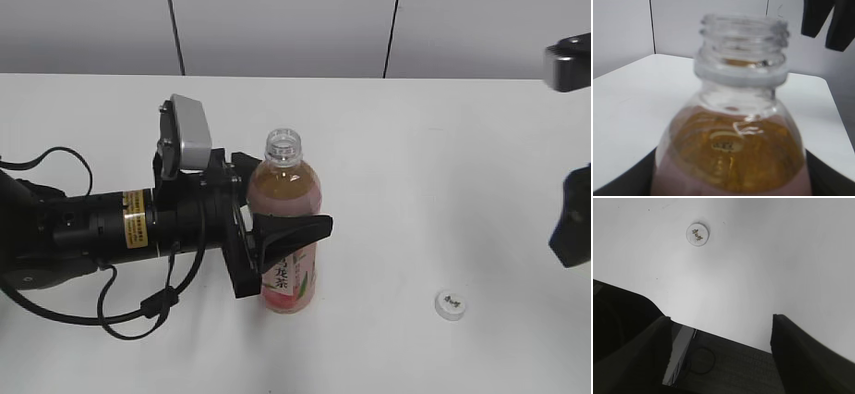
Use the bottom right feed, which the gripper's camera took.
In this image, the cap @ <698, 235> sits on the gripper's left.
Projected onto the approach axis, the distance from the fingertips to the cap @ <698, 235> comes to 6.6 inches.
